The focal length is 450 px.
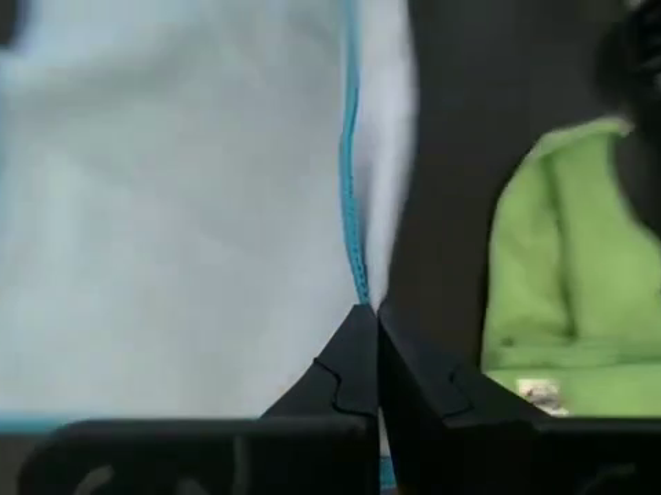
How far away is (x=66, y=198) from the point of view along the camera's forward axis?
25.3 centimetres

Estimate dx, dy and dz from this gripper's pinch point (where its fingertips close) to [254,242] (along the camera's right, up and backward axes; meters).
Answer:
(-0.056, 0.023, -0.154)

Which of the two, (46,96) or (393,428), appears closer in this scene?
(393,428)

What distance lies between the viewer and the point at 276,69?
0.935 ft

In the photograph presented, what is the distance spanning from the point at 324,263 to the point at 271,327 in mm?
49

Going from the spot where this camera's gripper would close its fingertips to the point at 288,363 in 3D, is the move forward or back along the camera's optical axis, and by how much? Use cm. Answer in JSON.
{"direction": "forward", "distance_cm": 14.4}

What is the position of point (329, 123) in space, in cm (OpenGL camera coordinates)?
(0.0, 7.9, -28.4)

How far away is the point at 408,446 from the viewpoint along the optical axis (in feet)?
0.248

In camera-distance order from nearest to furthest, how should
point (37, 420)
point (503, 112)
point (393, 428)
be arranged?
point (393, 428) → point (37, 420) → point (503, 112)

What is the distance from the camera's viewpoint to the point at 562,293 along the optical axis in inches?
10.66

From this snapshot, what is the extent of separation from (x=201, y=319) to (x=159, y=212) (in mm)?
67

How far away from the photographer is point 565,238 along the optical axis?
0.901 feet

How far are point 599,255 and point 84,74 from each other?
1.081 feet

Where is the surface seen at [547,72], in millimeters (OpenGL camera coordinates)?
(155, 125, -316)

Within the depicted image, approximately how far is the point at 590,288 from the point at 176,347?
243 mm

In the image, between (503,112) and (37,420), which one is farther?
(503,112)

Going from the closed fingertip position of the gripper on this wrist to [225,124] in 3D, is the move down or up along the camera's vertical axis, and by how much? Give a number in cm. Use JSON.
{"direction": "up", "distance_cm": 9.5}

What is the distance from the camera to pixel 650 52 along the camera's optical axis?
0.310 meters

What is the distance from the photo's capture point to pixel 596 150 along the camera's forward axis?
0.282 m

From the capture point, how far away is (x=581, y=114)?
313 mm

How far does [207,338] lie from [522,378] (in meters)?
0.176

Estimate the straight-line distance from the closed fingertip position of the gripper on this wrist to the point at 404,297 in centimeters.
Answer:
16.4

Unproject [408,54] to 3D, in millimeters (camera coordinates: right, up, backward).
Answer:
(53, 131, -301)

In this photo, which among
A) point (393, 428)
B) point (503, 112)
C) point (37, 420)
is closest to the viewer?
point (393, 428)

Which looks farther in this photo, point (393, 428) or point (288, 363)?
point (288, 363)

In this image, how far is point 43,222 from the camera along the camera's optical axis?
248 mm

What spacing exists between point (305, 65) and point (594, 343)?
24.5cm
